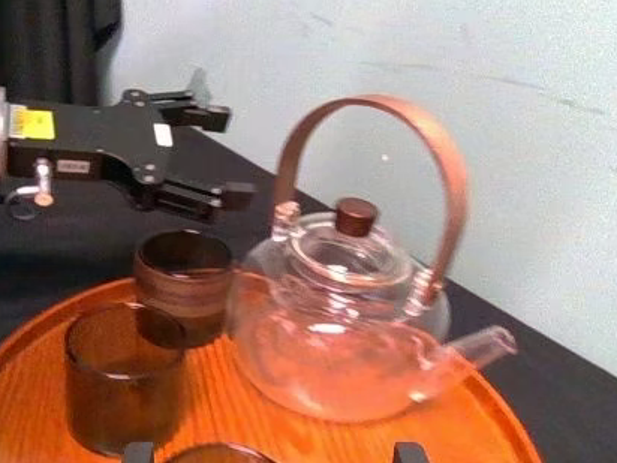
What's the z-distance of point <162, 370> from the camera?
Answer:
Close to 29.4 centimetres.
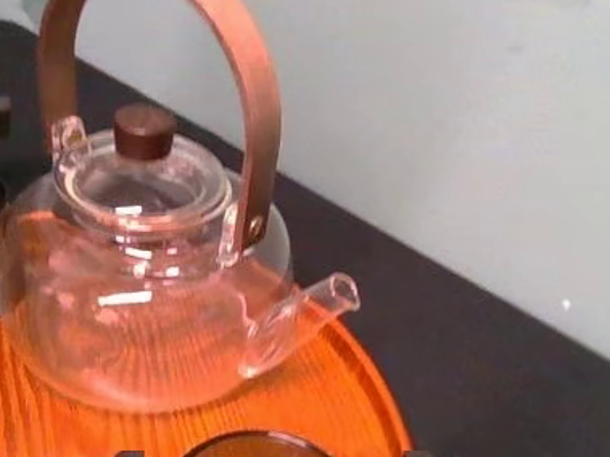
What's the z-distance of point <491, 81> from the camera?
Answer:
Close to 39.1 centimetres.
